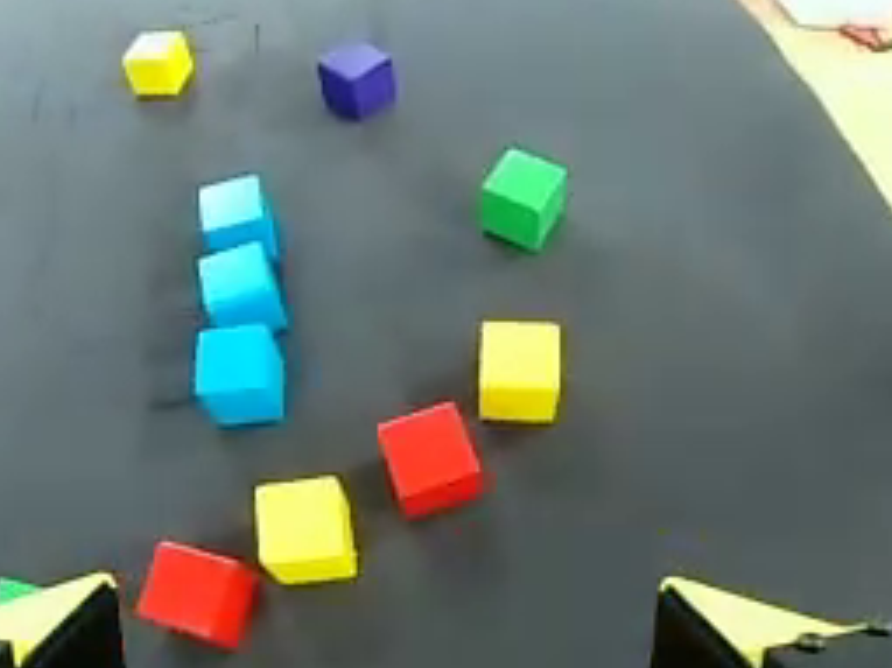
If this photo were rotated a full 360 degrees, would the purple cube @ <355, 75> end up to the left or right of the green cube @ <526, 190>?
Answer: left
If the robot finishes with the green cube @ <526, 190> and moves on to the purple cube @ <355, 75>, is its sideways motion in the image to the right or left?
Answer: left
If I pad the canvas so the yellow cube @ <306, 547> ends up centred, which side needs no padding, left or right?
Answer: right
